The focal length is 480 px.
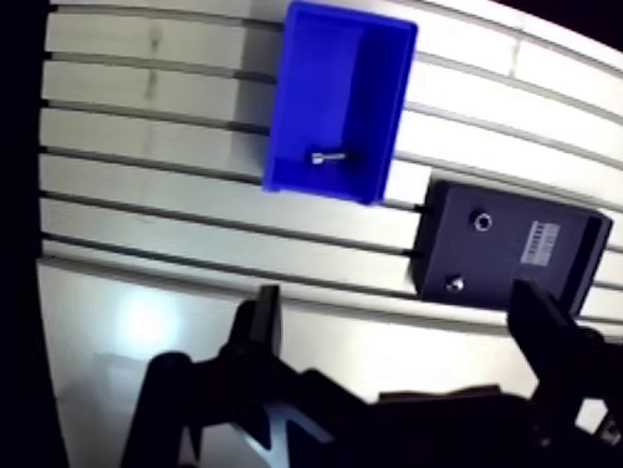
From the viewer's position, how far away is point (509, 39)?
0.413 metres

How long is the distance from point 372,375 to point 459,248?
7.16 inches

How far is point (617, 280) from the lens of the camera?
1.696 ft

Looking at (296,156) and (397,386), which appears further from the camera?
(397,386)

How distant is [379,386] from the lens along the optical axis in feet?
1.802

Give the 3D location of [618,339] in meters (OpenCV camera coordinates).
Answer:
(0.427, 0.145, 0.552)

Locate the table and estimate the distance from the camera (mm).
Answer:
(162, 212), 482 mm

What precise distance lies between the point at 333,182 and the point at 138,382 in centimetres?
34.7

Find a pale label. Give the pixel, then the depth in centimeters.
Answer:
[539,243], 48.7 centimeters

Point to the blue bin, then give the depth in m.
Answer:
[282, 98], 0.364 m

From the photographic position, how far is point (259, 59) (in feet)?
1.382

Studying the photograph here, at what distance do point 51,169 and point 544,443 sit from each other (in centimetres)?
50.7

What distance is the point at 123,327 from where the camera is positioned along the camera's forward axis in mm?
513

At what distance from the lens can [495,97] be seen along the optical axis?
0.435m

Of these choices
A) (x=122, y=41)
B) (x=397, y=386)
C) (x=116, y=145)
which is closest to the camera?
(x=122, y=41)

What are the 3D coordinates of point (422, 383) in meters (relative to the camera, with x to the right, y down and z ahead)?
(0.134, 0.182, 0.549)

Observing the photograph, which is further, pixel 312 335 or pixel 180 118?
pixel 312 335

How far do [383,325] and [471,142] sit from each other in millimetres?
218

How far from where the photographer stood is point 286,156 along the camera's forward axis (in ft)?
1.482

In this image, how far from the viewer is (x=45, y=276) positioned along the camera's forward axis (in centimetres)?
48.4
